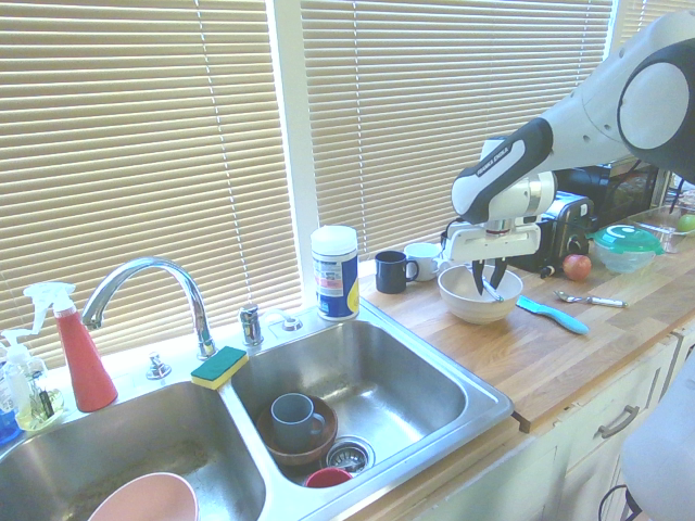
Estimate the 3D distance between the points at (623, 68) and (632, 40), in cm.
2.9
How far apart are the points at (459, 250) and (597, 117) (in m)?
0.422
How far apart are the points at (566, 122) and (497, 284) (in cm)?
47.6
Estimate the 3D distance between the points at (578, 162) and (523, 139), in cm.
7.5
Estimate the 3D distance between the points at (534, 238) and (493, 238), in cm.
8.9
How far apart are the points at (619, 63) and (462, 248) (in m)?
0.471
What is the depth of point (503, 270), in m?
0.936
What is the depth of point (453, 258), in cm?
89.7
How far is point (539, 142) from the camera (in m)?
0.560
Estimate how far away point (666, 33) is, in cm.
41.9
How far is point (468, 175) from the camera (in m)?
0.713
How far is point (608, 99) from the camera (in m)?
0.476
